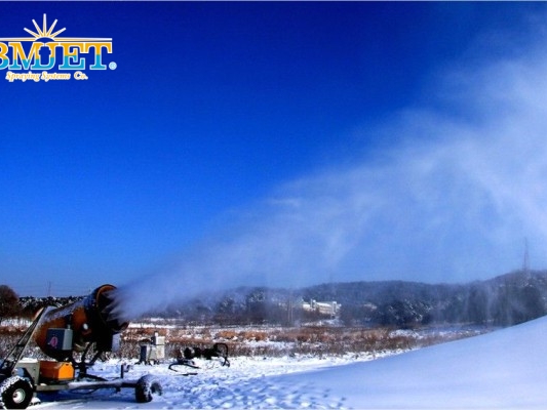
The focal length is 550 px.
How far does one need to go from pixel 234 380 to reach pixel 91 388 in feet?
13.2

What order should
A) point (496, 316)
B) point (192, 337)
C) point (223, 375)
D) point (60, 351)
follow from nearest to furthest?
1. point (60, 351)
2. point (223, 375)
3. point (192, 337)
4. point (496, 316)

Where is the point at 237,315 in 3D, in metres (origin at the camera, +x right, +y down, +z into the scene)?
(-2.51, 7.73, 38.54)

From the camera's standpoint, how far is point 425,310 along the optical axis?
134 feet

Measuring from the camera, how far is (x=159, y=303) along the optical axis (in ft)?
36.1

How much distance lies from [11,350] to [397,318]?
34.8 metres

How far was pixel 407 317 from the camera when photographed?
136 ft

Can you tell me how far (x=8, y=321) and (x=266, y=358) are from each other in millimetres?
17354

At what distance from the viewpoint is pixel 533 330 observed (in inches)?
443

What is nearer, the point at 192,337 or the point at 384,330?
the point at 192,337

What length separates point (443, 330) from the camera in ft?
120

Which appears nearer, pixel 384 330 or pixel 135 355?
pixel 135 355

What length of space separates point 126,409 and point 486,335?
25.2 ft

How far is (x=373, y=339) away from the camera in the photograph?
3139 centimetres

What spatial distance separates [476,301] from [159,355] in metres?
26.1

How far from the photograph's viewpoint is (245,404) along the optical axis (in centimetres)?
954

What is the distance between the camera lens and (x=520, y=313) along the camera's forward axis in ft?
113

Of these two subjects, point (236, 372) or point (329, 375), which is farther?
point (236, 372)

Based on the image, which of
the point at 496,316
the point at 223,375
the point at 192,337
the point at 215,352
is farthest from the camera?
the point at 496,316

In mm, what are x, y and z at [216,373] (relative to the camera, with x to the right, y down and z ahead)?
(-1635, 4803, 15658)

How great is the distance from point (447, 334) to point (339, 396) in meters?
26.2

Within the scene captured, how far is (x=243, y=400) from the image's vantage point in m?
9.94

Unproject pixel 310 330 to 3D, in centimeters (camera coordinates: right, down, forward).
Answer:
(236, 805, 3530)
